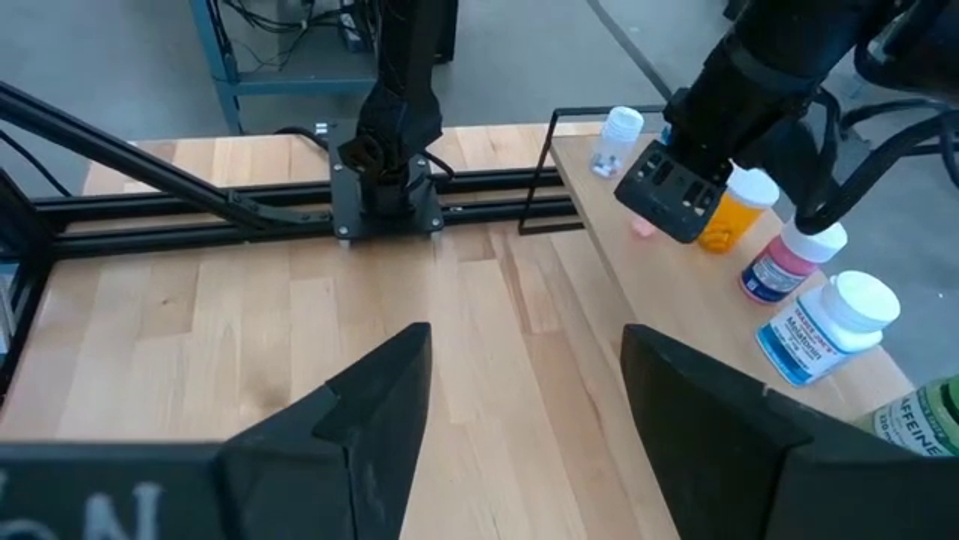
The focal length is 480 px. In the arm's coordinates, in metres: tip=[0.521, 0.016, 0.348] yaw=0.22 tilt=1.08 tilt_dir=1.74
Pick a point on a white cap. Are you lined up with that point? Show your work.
White cap: pixel (817, 246)
Where the gripper would land if lowered straight down: below the picture
Error right in the picture ≈ 0.246 m
Error up in the picture ≈ 0.180 m
Picture right, in the arm's axes = (cos(yaw), sin(yaw)) = (cos(0.22), sin(0.22)) = (0.976, 0.218)
Picture up, in the arm's axes = (-sin(yaw), cos(yaw)) = (-0.218, 0.976)
Move = error right × picture right + error up × picture up = 0.246 × (0.976, 0.218) + 0.180 × (-0.218, 0.976) = (0.201, 0.229) m
Target = tip + move = (0.521, 0.016) + (0.201, 0.229) = (0.722, 0.245) m
Length of the move = √(0.201² + 0.229²) = 0.305 m
Lined up (within 0.02 m)? 0.305 ≥ 0.02, so no
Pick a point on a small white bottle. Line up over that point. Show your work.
Small white bottle: pixel (621, 132)
Where the gripper would land if lowered straight down: below the picture
Error right in the picture ≈ 0.134 m
Error up in the picture ≈ 0.329 m
Picture right, in the arm's axes = (cos(yaw), sin(yaw)) = (cos(0.22), sin(0.22)) = (0.976, 0.218)
Picture up, in the arm's axes = (-sin(yaw), cos(yaw)) = (-0.218, 0.976)
Move = error right × picture right + error up × picture up = 0.134 × (0.976, 0.218) + 0.329 × (-0.218, 0.976) = (0.059, 0.350) m
Target = tip + move = (0.521, 0.016) + (0.059, 0.350) = (0.580, 0.366) m
Length of the move = √(0.059² + 0.350²) = 0.355 m
Lined up already (within 0.02 m)? 0.355 ≥ 0.02, so no
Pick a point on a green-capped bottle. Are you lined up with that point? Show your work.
Green-capped bottle: pixel (917, 422)
Where the gripper would land if lowered straight down: below the picture
Error right in the picture ≈ 0.263 m
Error up in the picture ≈ 0.059 m
Picture right, in the arm's axes = (cos(yaw), sin(yaw)) = (cos(0.22), sin(0.22)) = (0.976, 0.218)
Picture up, in the arm's axes = (-sin(yaw), cos(yaw)) = (-0.218, 0.976)
Move = error right × picture right + error up × picture up = 0.263 × (0.976, 0.218) + 0.059 × (-0.218, 0.976) = (0.244, 0.115) m
Target = tip + move = (0.521, 0.016) + (0.244, 0.115) = (0.765, 0.131) m
Length of the move = √(0.244² + 0.115²) = 0.270 m
Lined up (within 0.02 m)? 0.270 ≥ 0.02, so no
